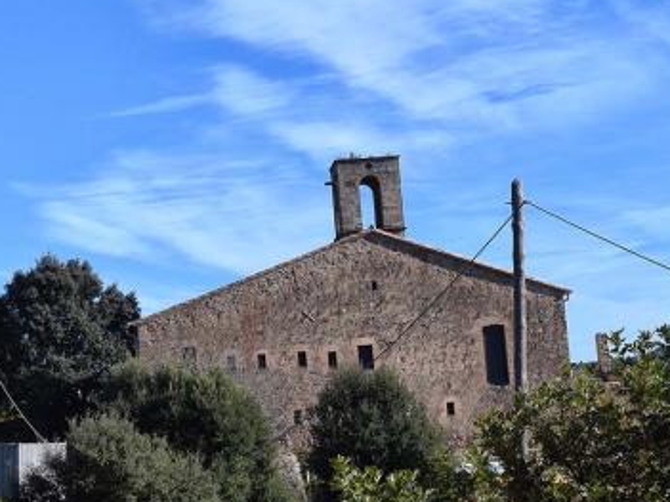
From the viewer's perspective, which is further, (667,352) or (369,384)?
(369,384)

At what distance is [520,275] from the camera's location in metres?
15.9

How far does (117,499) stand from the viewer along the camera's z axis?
28.1 m

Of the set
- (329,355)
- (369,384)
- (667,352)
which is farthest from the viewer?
(329,355)

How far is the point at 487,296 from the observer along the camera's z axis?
4536cm

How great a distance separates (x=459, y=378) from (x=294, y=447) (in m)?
6.01

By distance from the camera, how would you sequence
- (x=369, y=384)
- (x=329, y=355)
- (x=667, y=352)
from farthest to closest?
1. (x=329, y=355)
2. (x=369, y=384)
3. (x=667, y=352)

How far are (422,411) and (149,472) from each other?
10.1 metres

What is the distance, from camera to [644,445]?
5952mm

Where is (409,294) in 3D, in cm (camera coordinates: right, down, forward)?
(227, 137, 4512)

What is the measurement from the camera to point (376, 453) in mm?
34919

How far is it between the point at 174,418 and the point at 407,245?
50.7 ft

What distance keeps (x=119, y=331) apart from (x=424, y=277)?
41.1 feet

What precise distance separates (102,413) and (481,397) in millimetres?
16103

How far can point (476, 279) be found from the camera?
149ft

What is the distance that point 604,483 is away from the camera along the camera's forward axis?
5.99 meters

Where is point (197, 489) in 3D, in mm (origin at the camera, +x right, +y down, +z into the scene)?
(-2752, 4792, 28640)

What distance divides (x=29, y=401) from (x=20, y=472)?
15475 mm

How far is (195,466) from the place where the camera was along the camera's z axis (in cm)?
2924

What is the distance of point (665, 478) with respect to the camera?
5800 mm

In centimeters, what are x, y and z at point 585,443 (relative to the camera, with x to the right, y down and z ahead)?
(105, 82, 623)
